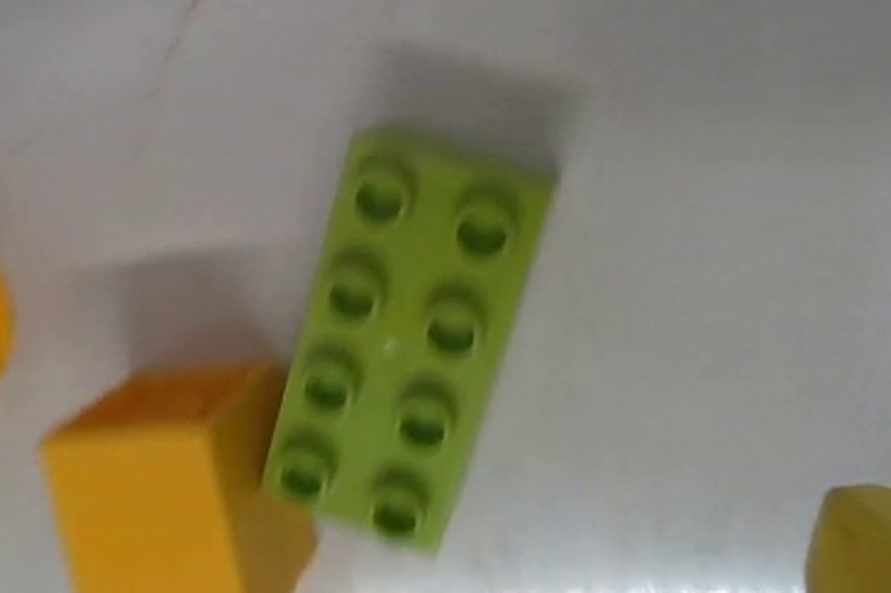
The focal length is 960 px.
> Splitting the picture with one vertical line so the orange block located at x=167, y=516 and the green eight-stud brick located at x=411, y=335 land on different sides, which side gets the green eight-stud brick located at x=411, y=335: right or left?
Right.
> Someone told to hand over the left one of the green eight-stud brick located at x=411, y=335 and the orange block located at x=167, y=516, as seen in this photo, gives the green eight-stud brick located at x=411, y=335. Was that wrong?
Yes.
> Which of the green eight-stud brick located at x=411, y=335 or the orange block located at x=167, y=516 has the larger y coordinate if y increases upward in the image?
The green eight-stud brick.
